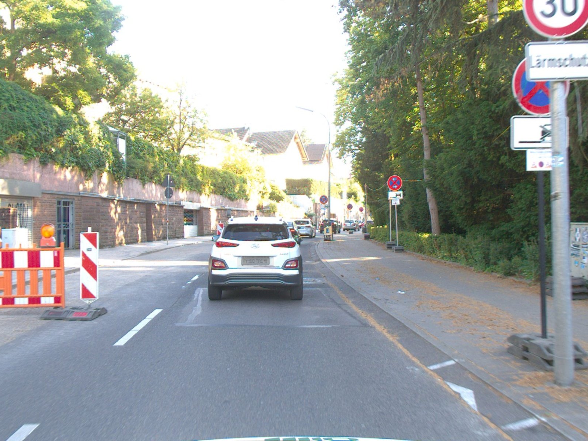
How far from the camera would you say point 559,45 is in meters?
5.22

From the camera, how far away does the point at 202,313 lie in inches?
376

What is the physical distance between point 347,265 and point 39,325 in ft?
37.1

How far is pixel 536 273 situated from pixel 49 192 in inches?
753

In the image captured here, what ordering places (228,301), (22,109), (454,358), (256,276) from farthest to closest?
(22,109) → (228,301) → (256,276) → (454,358)

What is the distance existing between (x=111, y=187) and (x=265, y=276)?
75.0 ft

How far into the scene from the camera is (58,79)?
108 feet

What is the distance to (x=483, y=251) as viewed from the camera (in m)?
15.2

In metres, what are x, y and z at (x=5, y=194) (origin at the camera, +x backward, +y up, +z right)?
(-20.89, 0.86, -10.28)

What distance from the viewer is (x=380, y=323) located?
29.0 ft

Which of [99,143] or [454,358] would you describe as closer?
[454,358]

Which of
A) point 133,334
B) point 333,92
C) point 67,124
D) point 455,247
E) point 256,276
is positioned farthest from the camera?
point 333,92

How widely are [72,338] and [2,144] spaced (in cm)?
1609

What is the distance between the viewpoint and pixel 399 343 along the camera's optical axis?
7436 mm

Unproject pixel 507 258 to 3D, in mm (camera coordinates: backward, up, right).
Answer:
(-14073, -843, 5020)

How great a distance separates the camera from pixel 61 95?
2830 centimetres

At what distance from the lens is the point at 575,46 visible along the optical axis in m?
5.21

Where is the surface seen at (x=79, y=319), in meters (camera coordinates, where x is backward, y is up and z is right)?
(-9.03, -1.45, -3.29)

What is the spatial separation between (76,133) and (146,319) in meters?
19.7

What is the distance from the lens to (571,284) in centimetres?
1015

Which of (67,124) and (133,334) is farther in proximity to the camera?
(67,124)

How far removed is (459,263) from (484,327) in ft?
30.3

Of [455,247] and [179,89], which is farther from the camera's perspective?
[179,89]
